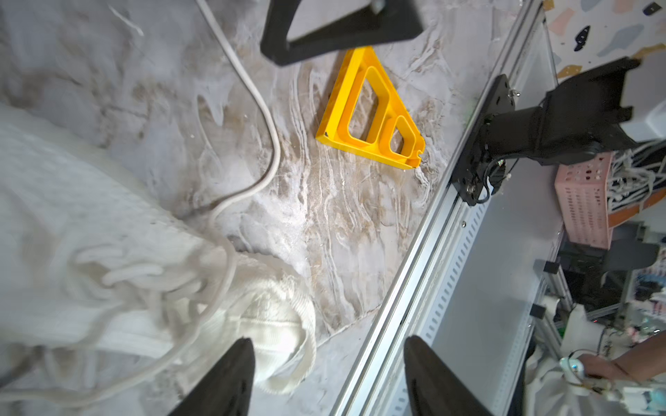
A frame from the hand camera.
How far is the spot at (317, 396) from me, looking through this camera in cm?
23.9 centimeters.
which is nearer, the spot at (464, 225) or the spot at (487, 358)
The spot at (464, 225) sits closer.
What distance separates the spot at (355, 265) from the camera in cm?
24.9 centimeters.
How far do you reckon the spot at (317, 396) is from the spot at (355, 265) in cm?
I'd say 13.0 centimeters.
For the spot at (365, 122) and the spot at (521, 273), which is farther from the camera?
The spot at (521, 273) is more distant.
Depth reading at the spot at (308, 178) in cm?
Roughly 20.8 centimeters.
